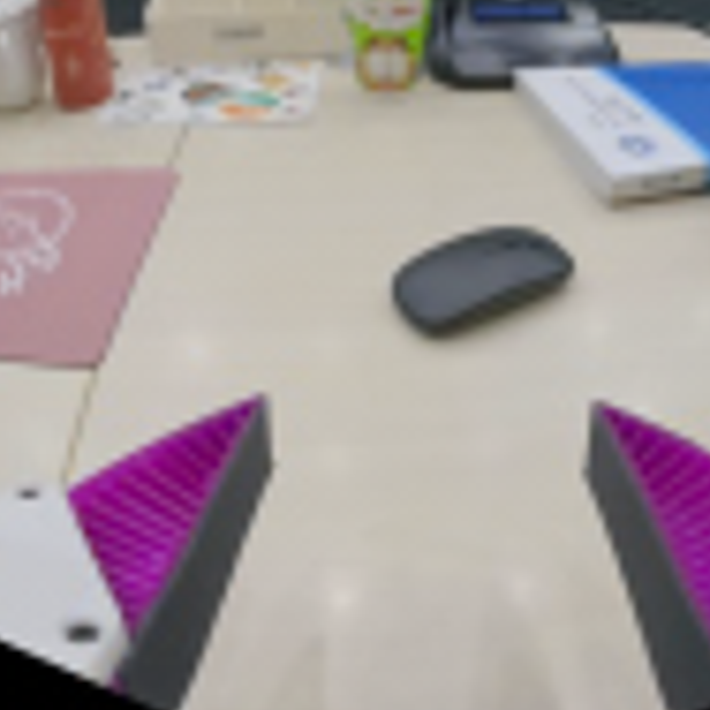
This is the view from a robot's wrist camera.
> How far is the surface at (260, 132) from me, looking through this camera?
540 mm
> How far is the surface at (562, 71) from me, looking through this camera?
564 mm
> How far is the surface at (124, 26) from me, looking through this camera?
1762 mm
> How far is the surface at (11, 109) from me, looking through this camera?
598 mm
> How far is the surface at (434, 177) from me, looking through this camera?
480 mm
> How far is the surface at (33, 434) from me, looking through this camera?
319 mm
